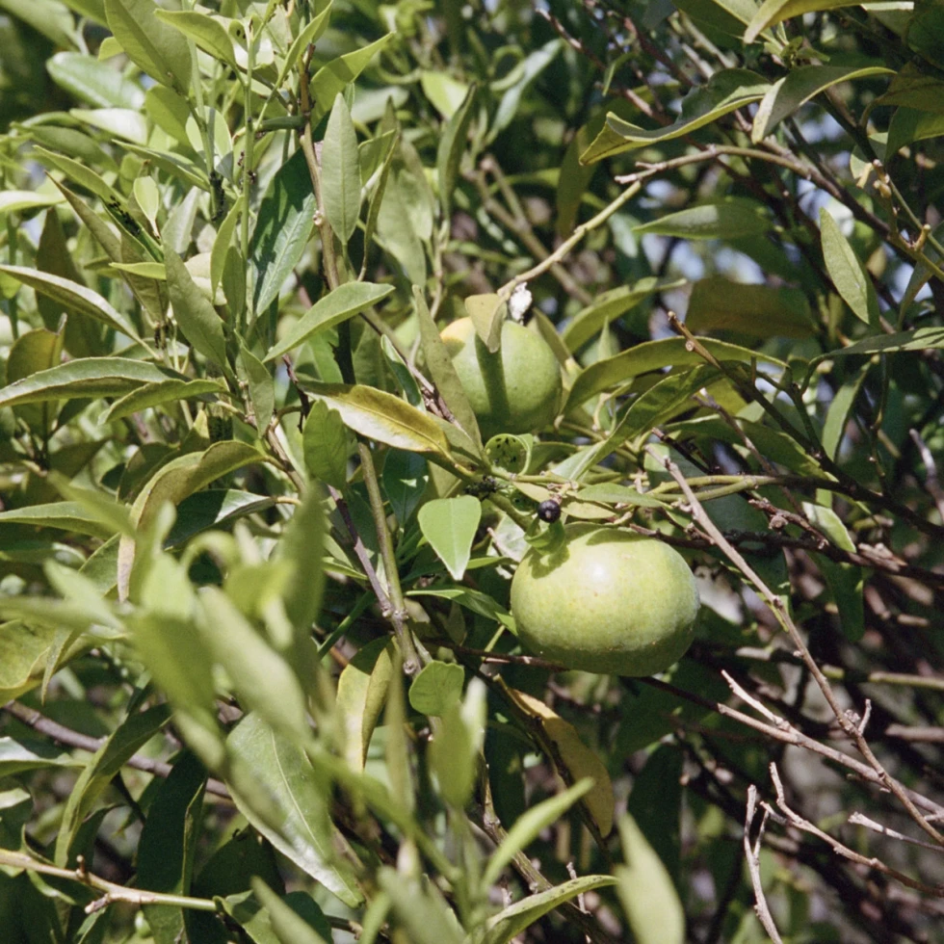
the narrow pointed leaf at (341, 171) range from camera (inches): 20.5
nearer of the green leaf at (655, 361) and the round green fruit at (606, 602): round green fruit
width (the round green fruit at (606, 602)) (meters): 0.061
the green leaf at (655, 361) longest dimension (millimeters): 78
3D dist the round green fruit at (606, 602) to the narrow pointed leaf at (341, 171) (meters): 0.167
